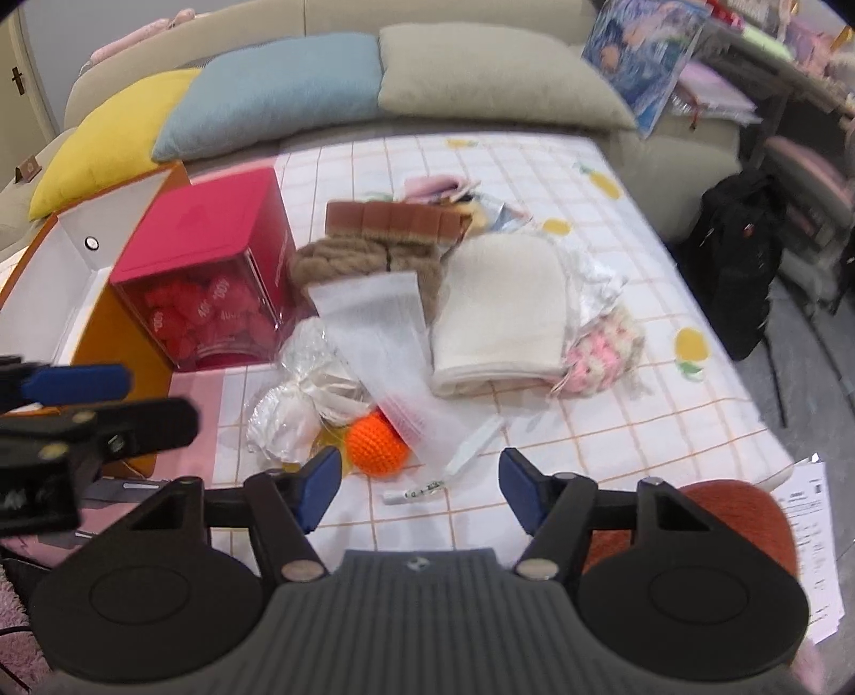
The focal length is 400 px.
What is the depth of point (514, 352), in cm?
26.1
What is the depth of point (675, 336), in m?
0.324
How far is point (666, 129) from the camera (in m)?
0.623
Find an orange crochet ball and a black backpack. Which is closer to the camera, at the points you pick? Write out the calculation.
Orange crochet ball: pixel (375, 447), depth ≈ 23.9 cm
Black backpack: pixel (728, 261), depth ≈ 62.1 cm
Comparison: 23.9 < 62.1
Closer to the camera: orange crochet ball
